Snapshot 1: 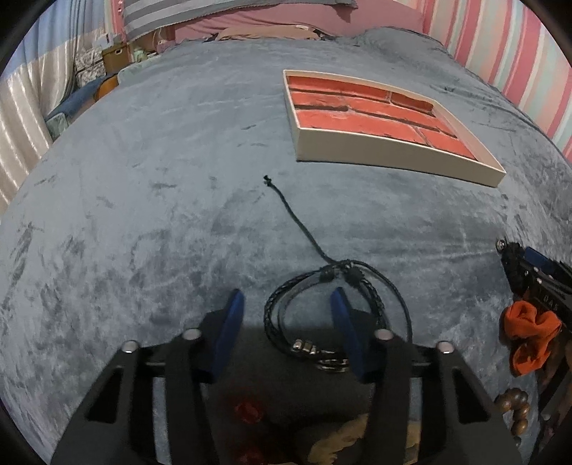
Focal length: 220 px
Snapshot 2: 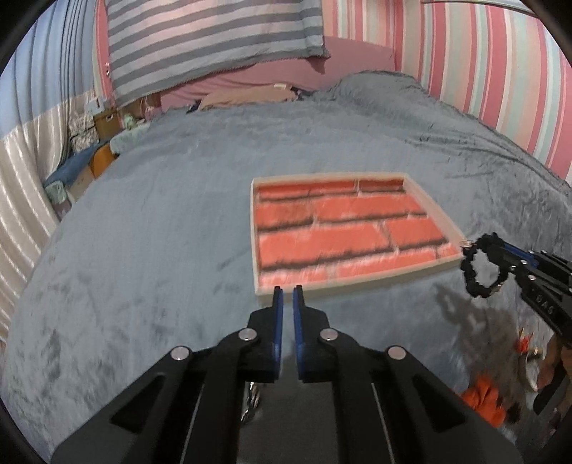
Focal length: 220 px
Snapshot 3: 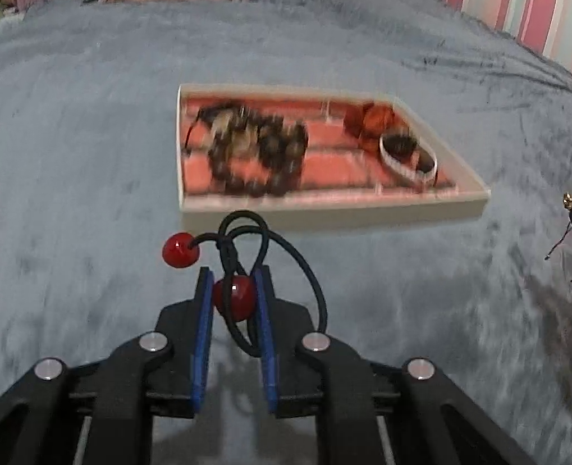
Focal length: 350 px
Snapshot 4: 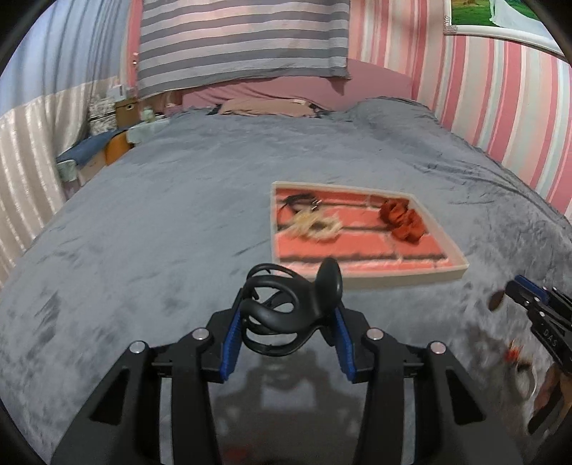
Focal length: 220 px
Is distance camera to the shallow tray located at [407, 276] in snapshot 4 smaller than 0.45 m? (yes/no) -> yes
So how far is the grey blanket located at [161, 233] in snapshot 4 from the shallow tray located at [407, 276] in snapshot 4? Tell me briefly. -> Looks like 0.397 m.
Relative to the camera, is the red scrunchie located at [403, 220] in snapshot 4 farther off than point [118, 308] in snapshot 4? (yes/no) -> yes
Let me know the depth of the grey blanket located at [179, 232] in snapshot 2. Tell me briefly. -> 0.346 m, roughly.
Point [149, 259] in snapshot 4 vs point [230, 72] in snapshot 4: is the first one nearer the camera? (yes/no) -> yes
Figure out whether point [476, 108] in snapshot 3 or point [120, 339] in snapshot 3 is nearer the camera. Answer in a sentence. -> The closer one is point [120, 339] in snapshot 3.
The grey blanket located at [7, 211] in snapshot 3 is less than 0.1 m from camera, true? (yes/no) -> no
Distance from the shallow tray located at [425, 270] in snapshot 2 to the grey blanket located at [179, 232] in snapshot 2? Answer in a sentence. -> My estimate is 0.385 m.
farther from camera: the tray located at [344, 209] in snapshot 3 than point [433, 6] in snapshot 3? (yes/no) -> no
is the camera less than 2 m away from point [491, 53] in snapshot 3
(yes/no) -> yes
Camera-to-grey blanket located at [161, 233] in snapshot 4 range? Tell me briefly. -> 0.338 m or so.
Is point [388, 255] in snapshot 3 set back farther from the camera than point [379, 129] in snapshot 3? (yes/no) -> no
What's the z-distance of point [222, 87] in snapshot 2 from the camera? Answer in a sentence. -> Its depth is about 1.361 m.
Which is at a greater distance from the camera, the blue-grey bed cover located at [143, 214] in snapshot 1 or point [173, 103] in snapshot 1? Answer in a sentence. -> Point [173, 103] in snapshot 1 lies farther out.
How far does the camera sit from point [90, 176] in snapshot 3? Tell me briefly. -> Somewhere near 0.304 m.
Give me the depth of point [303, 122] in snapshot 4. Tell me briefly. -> 1.153 m from the camera.
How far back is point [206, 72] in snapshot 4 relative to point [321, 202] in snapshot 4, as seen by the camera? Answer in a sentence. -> I'd say 0.838 m.
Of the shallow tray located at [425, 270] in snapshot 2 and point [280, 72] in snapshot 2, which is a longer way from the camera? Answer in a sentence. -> Point [280, 72] in snapshot 2 sits farther back.
